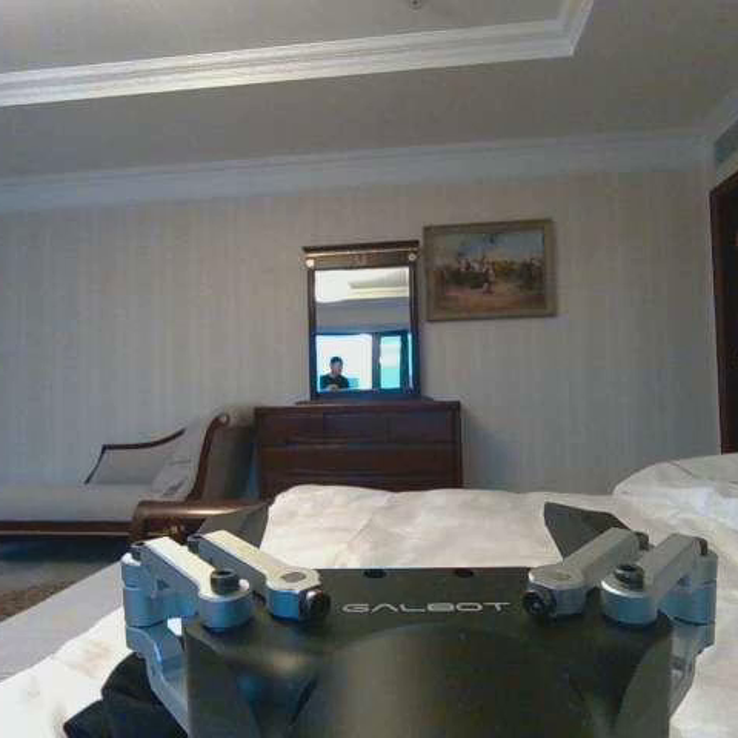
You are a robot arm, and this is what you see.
Operator: Based on this photo, what's the distance between the dark dresser at x=388, y=445 and the framed painting at x=489, y=269?
a) 8.5 feet
b) 33.8 feet
c) 16.9 feet
d) 4.3 feet
Robot: d
Operator: Determine whether the framed painting is narrower than 5 feet.
a) Yes
b) No
Robot: a
